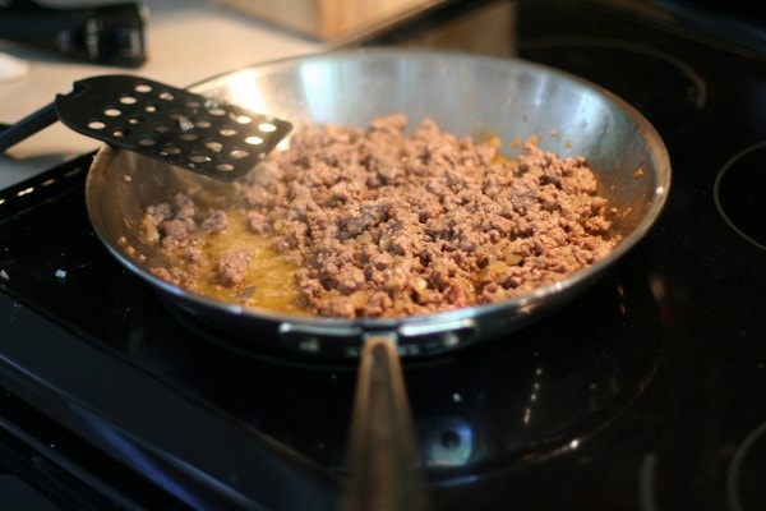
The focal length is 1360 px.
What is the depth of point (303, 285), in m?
0.640
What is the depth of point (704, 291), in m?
0.630
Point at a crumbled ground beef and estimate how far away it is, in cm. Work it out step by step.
Pixel: (407, 219)
Opposite edges: (147, 219), (607, 222)
Apparent size = sqrt((607 - 147)**2 + (222 - 219)**2) = 460 px
Real size ~ 22.7 cm
Depth = focal length * real size / apparent size = 1360 * 22.7 / 460 = 67.1 cm
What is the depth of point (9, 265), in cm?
66.0
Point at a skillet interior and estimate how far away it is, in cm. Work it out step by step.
Pixel: (413, 96)
Opposite edges: (91, 208), (658, 142)
Apparent size = sqrt((658 - 91)**2 + (208 - 142)**2) = 571 px
Real size ~ 30.5 cm
Depth = focal length * real size / apparent size = 1360 * 30.5 / 571 = 72.6 cm
